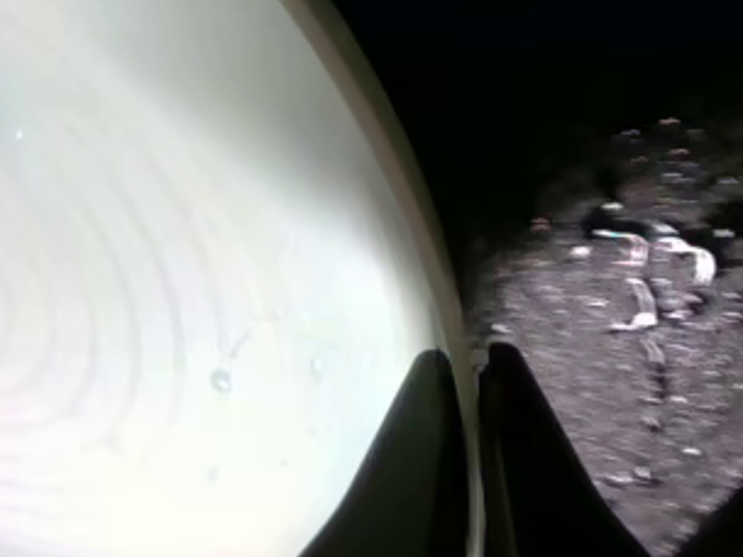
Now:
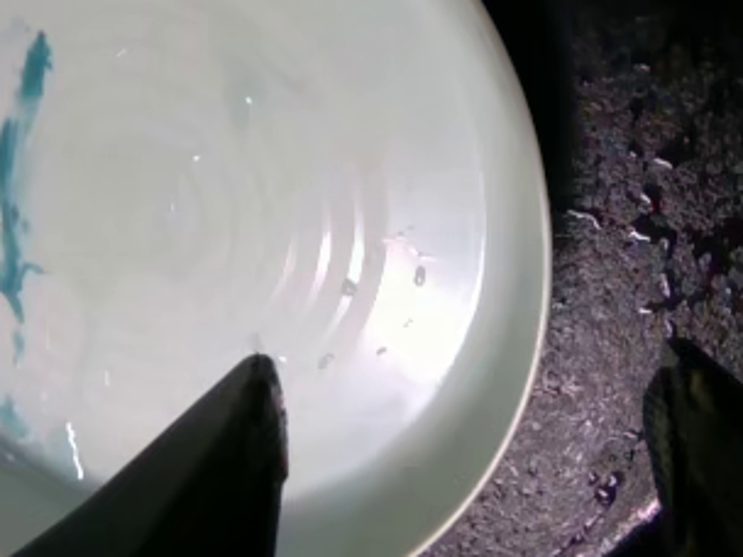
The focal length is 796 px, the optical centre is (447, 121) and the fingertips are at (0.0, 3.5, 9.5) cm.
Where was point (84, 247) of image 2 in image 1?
out of view
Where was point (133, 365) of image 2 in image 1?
out of view
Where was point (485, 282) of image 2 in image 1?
[397, 370]
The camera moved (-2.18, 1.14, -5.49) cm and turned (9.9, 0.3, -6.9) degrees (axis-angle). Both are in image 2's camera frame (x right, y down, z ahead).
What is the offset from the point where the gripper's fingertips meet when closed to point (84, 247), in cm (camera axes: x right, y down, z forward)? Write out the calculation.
Match in image 1: out of view, so can't triangulate
Estimated depth ≈ 18.2 cm
Right of the camera = (x - centre x) × depth / focal length = (84 - 447) × 18.2 / 796 = -8.3 cm
Down from the camera = (y - centre y) × depth / focal length = (247 - 121) × 18.2 / 796 = 2.9 cm
From the fingertips = (right, down, depth) - fingertips = (-8.3, 2.9, 18.2) - (0.0, 3.5, 9.5) = (-8.3, -0.6, 8.7) cm
Between the fingers? no
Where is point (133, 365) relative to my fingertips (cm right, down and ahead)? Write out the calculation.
Match in image 1: out of view, so can't triangulate
Estimated depth ≈ 18.5 cm
Right of the camera = (x - centre x) × depth / focal length = (133 - 447) × 18.5 / 796 = -7.3 cm
Down from the camera = (y - centre y) × depth / focal length = (365 - 121) × 18.5 / 796 = 5.7 cm
From the fingertips = (right, down, depth) - fingertips = (-7.3, 5.7, 18.5) - (0.0, 3.5, 9.5) = (-7.3, 2.2, 9.0) cm
Between the fingers? no
